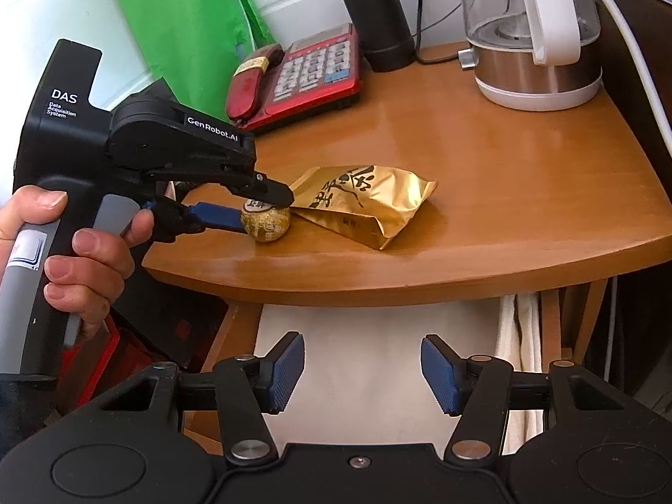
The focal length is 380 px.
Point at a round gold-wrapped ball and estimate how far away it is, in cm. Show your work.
Pixel: (266, 223)
Endpoints: (240, 217), (288, 228)
Apparent size = √((288 - 240)² + (228 - 217)²) = 49 px
Actual size ≈ 3.8 cm
Distance from the camera = focal length × actual size / apparent size = 380 × 3.8 / 49 = 29.5 cm
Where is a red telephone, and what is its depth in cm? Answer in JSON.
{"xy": [274, 89], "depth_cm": 43.6}
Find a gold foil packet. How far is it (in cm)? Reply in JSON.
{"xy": [366, 205], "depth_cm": 25.2}
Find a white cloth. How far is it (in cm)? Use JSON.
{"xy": [361, 390], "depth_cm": 34.6}
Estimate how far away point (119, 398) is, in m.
0.068
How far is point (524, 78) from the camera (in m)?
0.276
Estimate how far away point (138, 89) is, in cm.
62.0
